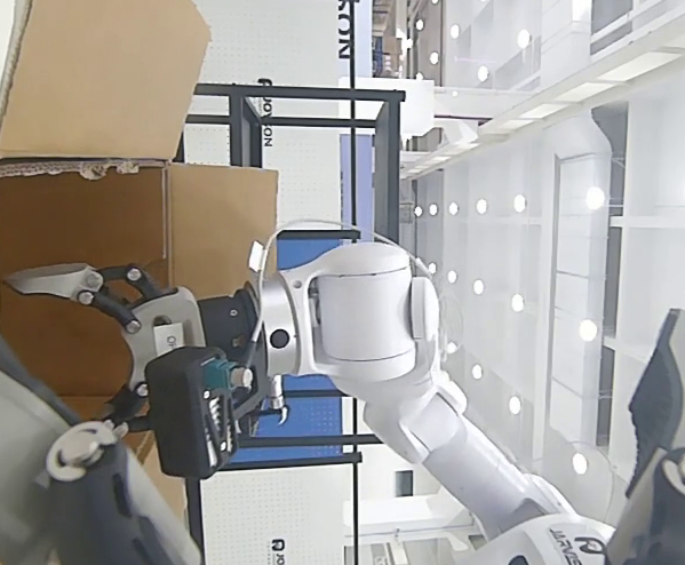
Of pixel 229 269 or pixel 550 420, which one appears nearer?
pixel 229 269

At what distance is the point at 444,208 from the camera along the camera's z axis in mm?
7803

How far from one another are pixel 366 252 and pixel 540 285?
6338 millimetres

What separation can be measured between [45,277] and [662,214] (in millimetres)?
5639

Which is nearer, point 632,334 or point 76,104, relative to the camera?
point 76,104

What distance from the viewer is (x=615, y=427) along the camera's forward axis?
5.377 metres

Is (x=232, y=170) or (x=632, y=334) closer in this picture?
(x=232, y=170)

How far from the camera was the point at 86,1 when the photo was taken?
0.248 m

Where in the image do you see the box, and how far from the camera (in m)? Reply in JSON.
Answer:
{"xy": [78, 217], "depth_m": 0.518}

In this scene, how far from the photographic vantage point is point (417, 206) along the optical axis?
7805mm

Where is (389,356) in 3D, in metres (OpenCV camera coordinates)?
(0.036, 0.056, 0.417)

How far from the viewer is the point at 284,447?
351.4 cm

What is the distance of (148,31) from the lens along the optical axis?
1.098 feet

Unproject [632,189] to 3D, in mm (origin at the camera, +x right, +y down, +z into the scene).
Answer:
(2940, -952, 5284)

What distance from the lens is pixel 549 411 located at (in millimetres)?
6250

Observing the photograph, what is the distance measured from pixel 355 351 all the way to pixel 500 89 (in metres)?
7.112

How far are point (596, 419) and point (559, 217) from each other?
2.328 m

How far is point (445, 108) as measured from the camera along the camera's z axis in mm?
6613
